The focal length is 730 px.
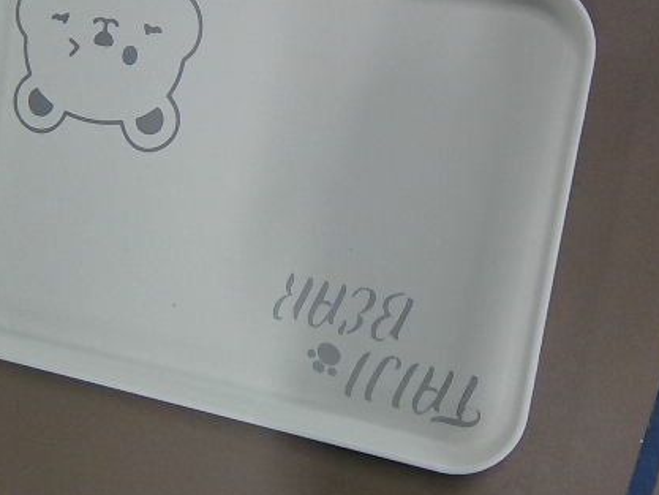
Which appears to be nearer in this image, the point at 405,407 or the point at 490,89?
the point at 490,89

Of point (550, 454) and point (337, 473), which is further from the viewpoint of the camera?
point (337, 473)

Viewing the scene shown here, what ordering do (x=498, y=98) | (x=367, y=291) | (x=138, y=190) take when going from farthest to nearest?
(x=138, y=190) → (x=367, y=291) → (x=498, y=98)

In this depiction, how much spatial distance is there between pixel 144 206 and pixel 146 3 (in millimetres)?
100

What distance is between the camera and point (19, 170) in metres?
0.38

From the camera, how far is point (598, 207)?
0.32m

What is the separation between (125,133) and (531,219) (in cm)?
20.2

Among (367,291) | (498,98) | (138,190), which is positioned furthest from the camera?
(138,190)

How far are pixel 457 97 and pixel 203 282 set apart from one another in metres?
0.15

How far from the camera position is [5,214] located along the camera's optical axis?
15.21 inches

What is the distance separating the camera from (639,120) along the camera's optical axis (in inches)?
12.12

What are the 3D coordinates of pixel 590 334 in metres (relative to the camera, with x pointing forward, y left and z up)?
(0.323, -0.115, -0.038)

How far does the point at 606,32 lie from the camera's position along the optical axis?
307mm

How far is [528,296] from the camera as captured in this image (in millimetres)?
326

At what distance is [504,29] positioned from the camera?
0.32m

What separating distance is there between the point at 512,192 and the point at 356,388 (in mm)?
118

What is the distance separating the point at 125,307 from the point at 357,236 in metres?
0.13

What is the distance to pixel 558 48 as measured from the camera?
1.019 feet

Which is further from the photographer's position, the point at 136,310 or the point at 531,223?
the point at 136,310

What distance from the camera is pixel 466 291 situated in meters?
0.33

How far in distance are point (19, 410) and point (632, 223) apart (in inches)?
12.67

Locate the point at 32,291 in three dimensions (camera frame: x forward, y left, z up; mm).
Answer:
(387, 154, -23)

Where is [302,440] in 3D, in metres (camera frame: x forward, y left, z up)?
(0.361, 0.013, -0.093)
